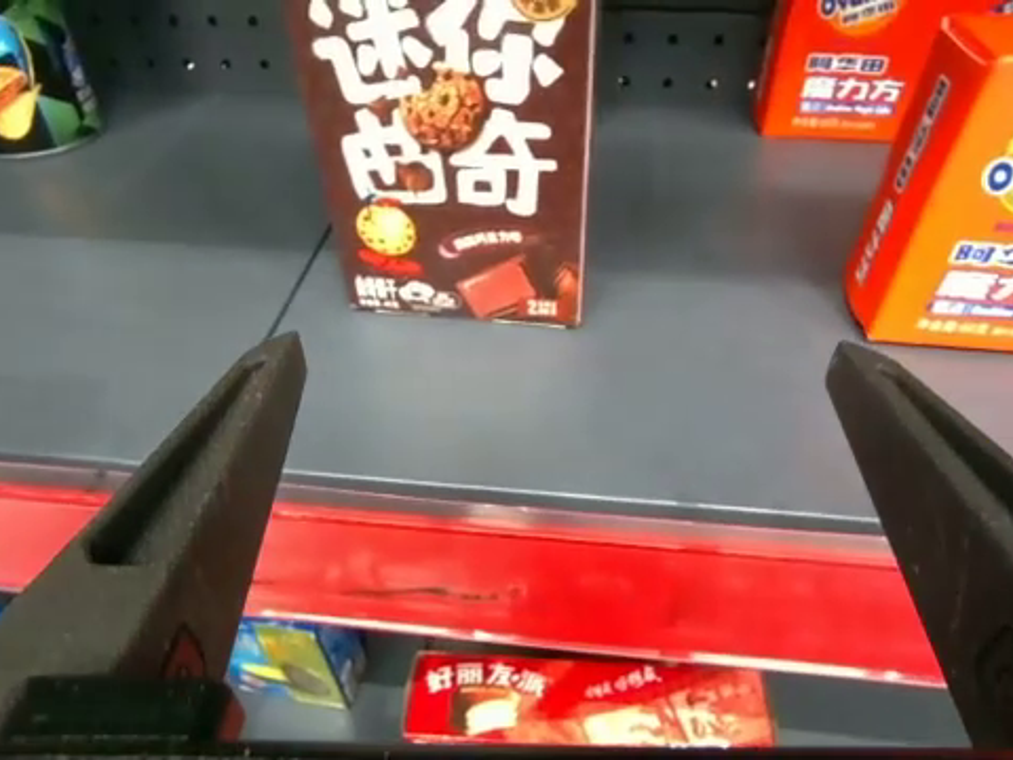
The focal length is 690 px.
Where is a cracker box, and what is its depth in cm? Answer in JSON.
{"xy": [444, 81], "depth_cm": 19.9}
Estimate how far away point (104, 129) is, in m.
0.354
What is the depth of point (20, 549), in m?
0.222
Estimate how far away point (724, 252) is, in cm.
28.4
